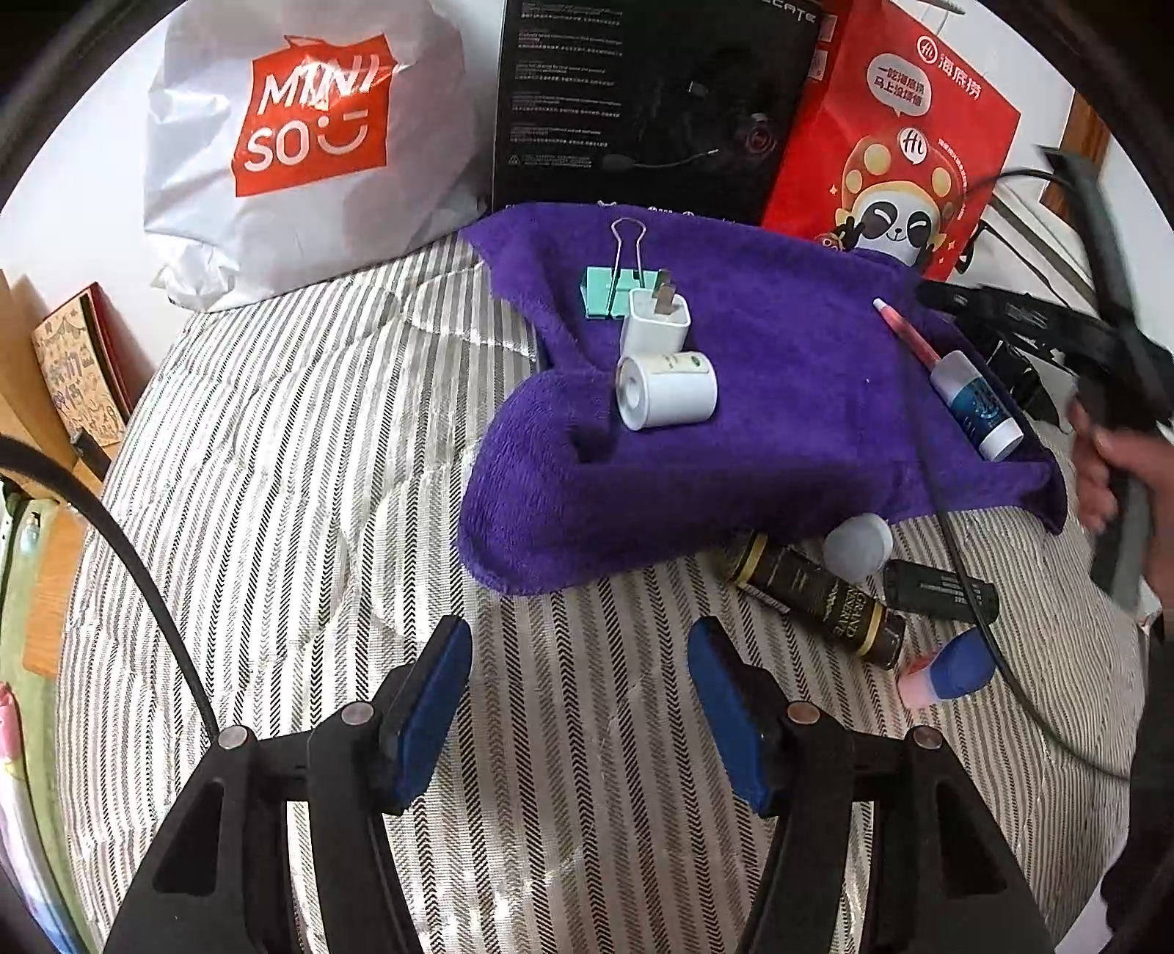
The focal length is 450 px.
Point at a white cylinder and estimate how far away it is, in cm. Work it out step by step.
Position in the image: (662, 389)
Edges: (663, 355), (670, 425)
Span in pixels = sqrt((670 - 663)^2 + (425 - 355)^2) = 70 px
Physical span ≈ 2.6 cm
Distance = focal length * physical span / span in pixels = 450 * 2.6 / 70 = 16.7 cm
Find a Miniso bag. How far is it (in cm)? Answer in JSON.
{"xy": [320, 197], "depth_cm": 16.5}
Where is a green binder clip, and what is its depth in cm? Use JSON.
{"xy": [605, 289], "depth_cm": 20.6}
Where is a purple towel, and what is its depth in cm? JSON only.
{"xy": [572, 498], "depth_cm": 12.1}
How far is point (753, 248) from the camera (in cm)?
25.2
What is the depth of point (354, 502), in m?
0.15
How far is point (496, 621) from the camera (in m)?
0.14
